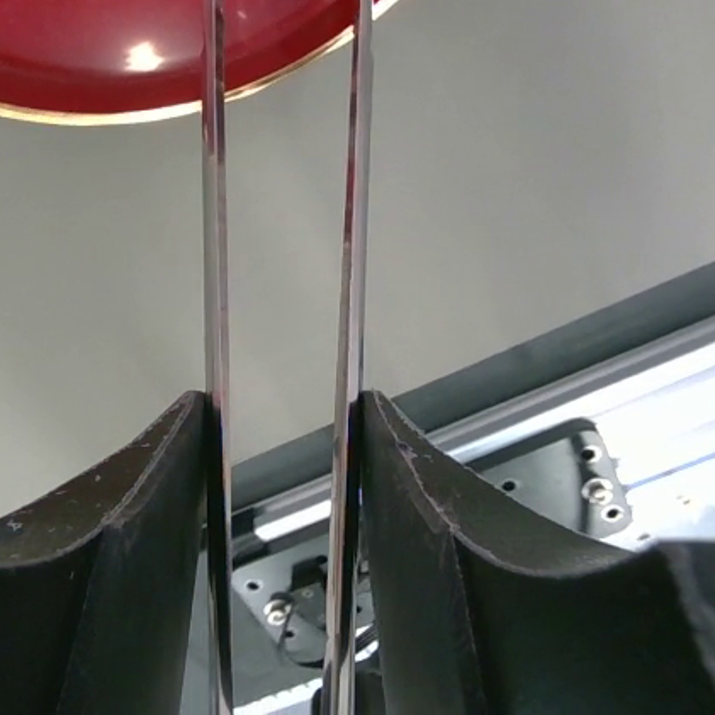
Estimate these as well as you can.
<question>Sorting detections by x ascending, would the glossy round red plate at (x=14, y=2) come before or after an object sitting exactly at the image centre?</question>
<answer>Before.</answer>
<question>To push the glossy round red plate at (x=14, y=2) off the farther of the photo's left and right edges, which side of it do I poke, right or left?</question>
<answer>Left.</answer>
